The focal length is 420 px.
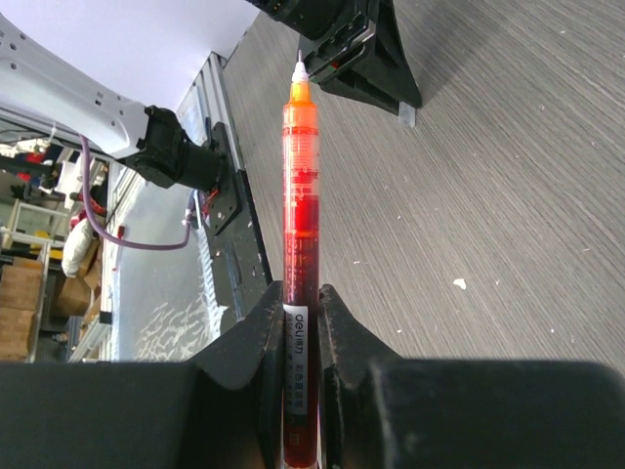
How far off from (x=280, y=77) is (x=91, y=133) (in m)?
0.254

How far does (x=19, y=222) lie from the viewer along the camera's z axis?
13.111 feet

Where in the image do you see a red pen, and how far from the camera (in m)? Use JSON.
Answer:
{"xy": [299, 165], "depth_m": 0.108}

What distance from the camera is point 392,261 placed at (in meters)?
0.353

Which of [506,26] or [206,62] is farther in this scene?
[206,62]

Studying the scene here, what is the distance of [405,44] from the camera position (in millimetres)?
404

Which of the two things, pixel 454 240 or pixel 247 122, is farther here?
pixel 247 122

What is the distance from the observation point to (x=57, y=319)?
155.76 inches

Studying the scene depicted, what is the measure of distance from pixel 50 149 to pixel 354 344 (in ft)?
5.451

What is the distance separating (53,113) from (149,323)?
0.390 m

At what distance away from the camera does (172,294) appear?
2.219 feet

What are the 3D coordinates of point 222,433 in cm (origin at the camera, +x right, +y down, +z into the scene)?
(-1.1, 2.3, 4.9)

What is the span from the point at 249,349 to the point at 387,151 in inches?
12.91

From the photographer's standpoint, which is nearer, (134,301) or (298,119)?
(298,119)

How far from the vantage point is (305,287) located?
0.359 ft

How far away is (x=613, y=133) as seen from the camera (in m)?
0.249

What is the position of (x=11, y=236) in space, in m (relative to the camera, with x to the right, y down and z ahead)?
(-2.819, 0.024, 3.890)

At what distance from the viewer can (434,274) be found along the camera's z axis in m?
0.319
